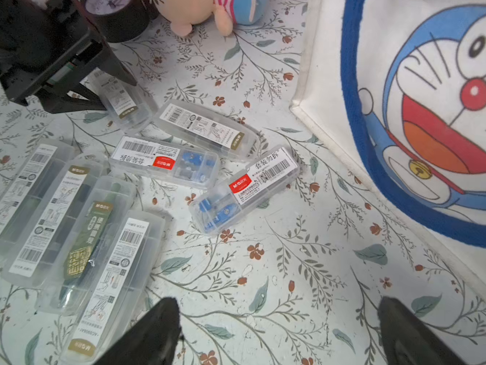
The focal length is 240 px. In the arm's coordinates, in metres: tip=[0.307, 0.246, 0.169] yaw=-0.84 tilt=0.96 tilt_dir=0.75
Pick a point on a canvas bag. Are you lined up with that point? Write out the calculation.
Canvas bag: at (465, 88)
Where the gripper would land, going straight down: (285, 315)
Offset right in the image ≈ 0.109 m
Offset up in the image ≈ 0.111 m
Image right, in the arm's axes = (cos(yaw), sin(yaw)) = (cos(-0.84), sin(-0.84)) = (0.667, -0.745)
Image up, in the arm's axes = (-sin(yaw), cos(yaw)) = (0.745, 0.667)
Move = offset right × image right + offset up × image up = 0.109 × (0.667, -0.745) + 0.111 × (0.745, 0.667) = (0.155, -0.007) m
Goal = tip + move = (0.307, 0.246) + (0.155, -0.007) = (0.462, 0.239) m
Distance to move = √(0.155² + (-0.007)²) = 0.155 m
Lined up (within 0.02 m)? 0.155 ≥ 0.02, so no
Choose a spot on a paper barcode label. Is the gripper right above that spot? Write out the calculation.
Paper barcode label: at (276, 165)
Where the gripper would land, going straight down: (285, 315)
Offset right in the image ≈ -0.010 m
Offset up in the image ≈ 0.142 m
Image right, in the arm's axes = (cos(yaw), sin(yaw)) = (cos(-0.84), sin(-0.84)) = (0.667, -0.745)
Image up, in the arm's axes = (-sin(yaw), cos(yaw)) = (0.745, 0.667)
Move = offset right × image right + offset up × image up = -0.010 × (0.667, -0.745) + 0.142 × (0.745, 0.667) = (0.099, 0.102) m
Goal = tip + move = (0.307, 0.246) + (0.099, 0.102) = (0.406, 0.348) m
Distance to move = √(0.099² + 0.102²) = 0.142 m
Lined up (within 0.02 m)? 0.142 ≥ 0.02, so no
